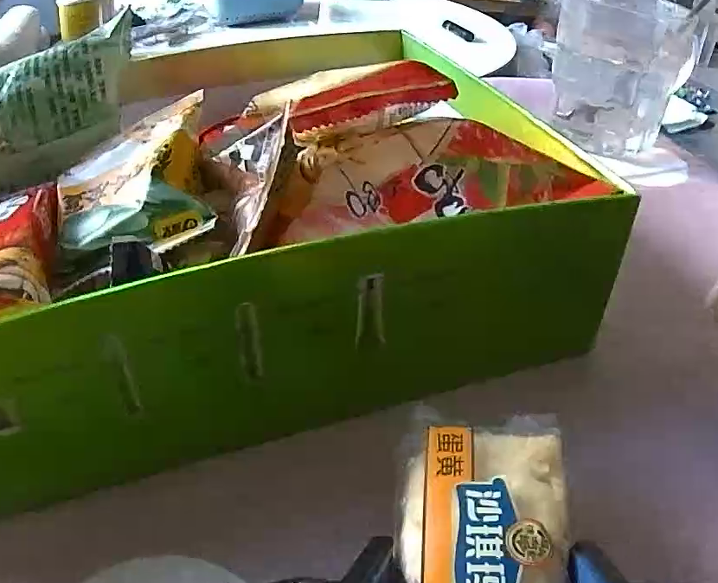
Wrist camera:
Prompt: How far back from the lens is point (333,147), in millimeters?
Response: 209

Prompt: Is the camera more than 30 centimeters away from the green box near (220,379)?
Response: no

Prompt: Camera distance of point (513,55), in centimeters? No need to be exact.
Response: 89

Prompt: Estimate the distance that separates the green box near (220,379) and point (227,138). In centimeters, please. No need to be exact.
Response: 10

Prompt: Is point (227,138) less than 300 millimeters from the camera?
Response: yes

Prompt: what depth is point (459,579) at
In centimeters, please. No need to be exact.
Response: 12

